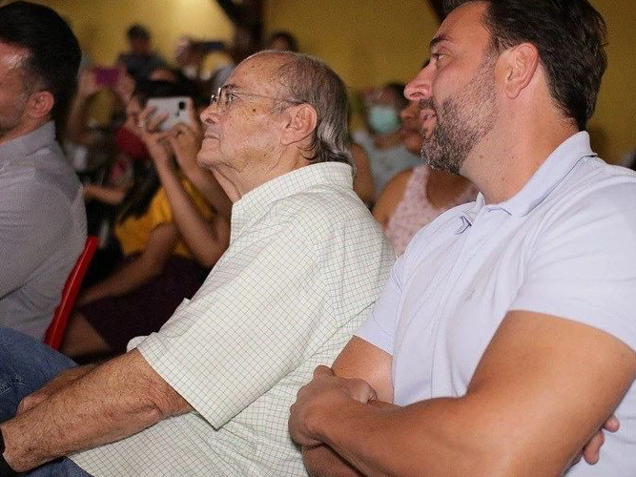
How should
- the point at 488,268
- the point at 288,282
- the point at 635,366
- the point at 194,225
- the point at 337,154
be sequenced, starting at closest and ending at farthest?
the point at 635,366
the point at 488,268
the point at 288,282
the point at 337,154
the point at 194,225

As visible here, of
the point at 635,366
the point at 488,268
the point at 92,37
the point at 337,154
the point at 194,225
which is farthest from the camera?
the point at 92,37

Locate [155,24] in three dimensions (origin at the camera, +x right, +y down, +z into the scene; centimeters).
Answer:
(-194, -257, 1037)

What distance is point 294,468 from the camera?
1584mm

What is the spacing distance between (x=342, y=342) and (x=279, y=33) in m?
5.59

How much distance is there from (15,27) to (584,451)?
1972mm

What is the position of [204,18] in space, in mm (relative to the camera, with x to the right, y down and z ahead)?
(-1295, -2509, 9869)

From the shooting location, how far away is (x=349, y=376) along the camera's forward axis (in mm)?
1487

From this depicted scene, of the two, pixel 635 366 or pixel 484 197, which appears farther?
pixel 484 197

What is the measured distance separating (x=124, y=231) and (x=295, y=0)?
612 cm

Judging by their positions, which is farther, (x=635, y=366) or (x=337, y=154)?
(x=337, y=154)

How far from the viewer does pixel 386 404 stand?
4.28 ft

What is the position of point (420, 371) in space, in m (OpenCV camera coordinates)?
(0.16, 0.21, 1.35)

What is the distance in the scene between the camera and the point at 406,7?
847 centimetres

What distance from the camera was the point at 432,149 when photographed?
147cm

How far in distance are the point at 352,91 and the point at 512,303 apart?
758cm

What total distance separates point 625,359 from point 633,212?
21 centimetres

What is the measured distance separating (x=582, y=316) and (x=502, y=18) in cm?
57

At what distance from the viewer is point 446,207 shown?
3076mm

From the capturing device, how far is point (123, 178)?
4840 mm

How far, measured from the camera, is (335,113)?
77.3 inches

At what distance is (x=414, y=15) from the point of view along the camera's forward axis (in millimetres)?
8413
